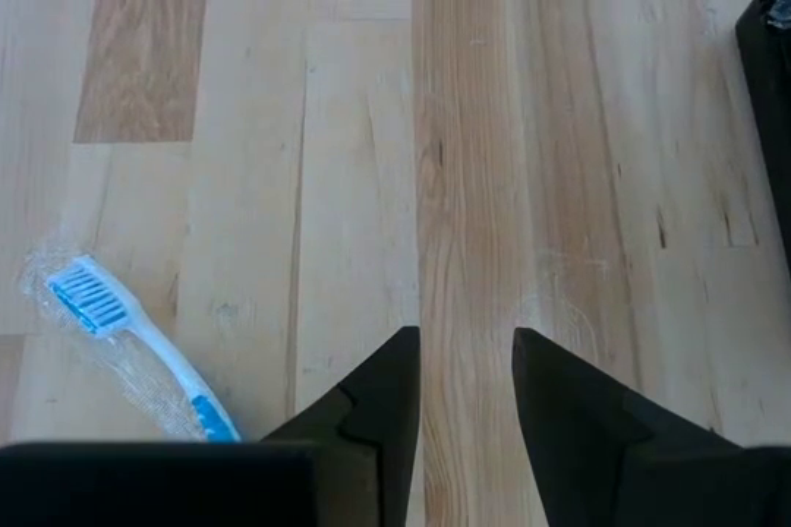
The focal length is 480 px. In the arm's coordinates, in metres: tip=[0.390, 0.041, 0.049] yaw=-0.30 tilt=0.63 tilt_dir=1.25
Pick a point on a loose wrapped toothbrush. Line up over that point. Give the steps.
Loose wrapped toothbrush: pixel (136, 352)
Going straight down, the gripper lands at: (448, 363)
Offset right in the picture ≈ -0.110 m
Offset up in the picture ≈ 0.003 m
Picture right, in the arm's axes = (cos(yaw), sin(yaw)) = (cos(-0.30), sin(-0.30)) = (0.955, -0.296)
Picture up, in the arm's axes = (-sin(yaw), cos(yaw)) = (0.296, 0.955)
Move = offset right × picture right + offset up × picture up = -0.110 × (0.955, -0.296) + 0.003 × (0.296, 0.955) = (-0.104, 0.035) m
Goal = tip + move = (0.390, 0.041) + (-0.104, 0.035) = (0.286, 0.076) m
Length of the move = √((-0.104)² + 0.035²) = 0.110 m
Lined up already (within 0.02 m)? 0.110 ≥ 0.02, so no
